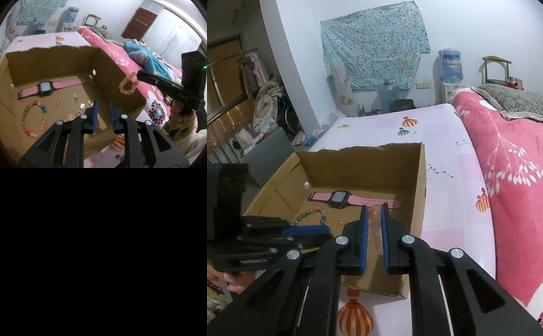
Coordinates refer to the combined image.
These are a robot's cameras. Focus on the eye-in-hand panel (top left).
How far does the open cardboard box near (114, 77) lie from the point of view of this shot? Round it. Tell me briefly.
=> From the lens, the open cardboard box near (114, 77) is about 23 centimeters away.
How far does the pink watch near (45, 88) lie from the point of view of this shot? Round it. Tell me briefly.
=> From the lens, the pink watch near (45, 88) is about 17 centimeters away.
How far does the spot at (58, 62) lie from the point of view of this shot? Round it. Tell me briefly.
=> From the lens, the spot at (58, 62) is about 20 centimeters away.
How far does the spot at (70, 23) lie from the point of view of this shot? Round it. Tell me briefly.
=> From the lens, the spot at (70, 23) is about 126 centimeters away.
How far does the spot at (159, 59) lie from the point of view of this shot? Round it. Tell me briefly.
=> From the lens, the spot at (159, 59) is about 116 centimeters away.
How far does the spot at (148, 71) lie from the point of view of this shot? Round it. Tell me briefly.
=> From the lens, the spot at (148, 71) is about 57 centimeters away.
